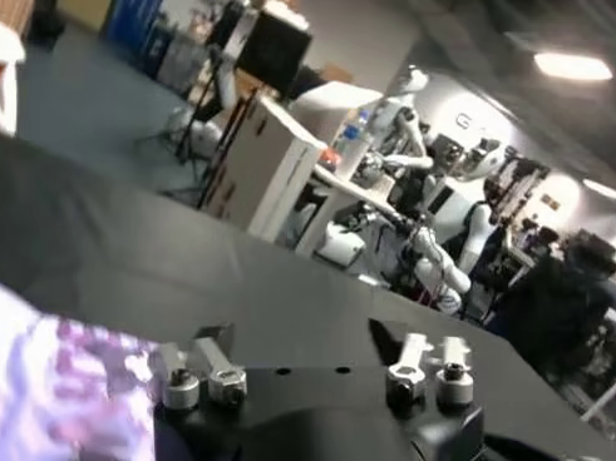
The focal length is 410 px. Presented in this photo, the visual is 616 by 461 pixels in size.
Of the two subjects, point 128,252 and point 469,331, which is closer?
point 128,252

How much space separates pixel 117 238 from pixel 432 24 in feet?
20.210

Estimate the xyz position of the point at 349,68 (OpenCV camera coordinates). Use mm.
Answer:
(576, -2278, 5827)

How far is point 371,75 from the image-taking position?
5.865 metres

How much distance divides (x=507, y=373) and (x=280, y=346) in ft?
1.444

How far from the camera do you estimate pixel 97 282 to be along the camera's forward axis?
396 millimetres

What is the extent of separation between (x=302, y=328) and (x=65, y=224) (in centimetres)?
30.3

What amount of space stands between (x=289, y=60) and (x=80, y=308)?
201.8 cm

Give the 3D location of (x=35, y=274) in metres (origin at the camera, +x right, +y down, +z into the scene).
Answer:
(-0.249, 0.041, 0.364)

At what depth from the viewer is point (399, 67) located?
19.008ft

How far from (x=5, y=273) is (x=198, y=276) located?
0.659 feet

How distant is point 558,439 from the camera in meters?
0.568

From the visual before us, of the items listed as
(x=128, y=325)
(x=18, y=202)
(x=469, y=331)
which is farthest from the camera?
(x=469, y=331)

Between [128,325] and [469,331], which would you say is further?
[469,331]

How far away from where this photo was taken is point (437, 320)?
756mm

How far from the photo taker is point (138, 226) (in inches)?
21.14

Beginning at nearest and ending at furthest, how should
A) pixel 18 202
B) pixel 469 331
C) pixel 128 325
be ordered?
pixel 128 325 < pixel 18 202 < pixel 469 331

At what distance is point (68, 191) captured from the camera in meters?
0.529

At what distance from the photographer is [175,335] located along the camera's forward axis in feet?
1.257

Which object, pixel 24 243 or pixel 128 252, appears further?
pixel 128 252

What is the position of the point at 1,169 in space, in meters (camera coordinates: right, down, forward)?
(-0.384, -0.076, 0.496)

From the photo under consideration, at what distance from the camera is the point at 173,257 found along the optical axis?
0.507 meters

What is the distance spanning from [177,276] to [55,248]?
5.09 inches
